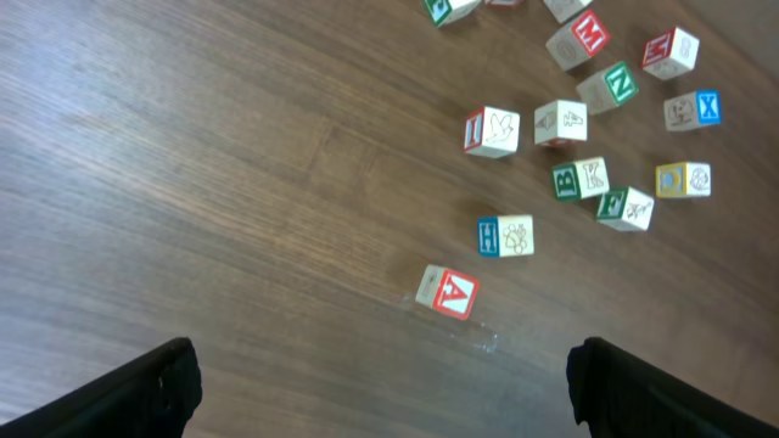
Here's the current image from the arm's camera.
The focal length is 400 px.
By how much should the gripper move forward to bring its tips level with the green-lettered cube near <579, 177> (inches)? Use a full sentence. The fingertips would draw level with the green-lettered cube near <579, 177> after a forward move of 8.8 in.
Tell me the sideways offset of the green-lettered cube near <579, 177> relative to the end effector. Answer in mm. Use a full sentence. Lining my fingers up with the green-lettered cube near <579, 177> takes a sideways move of 150 mm right.
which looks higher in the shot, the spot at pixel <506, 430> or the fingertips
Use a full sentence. In the shot, the fingertips appear higher than the spot at pixel <506, 430>.
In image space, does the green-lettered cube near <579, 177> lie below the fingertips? No.
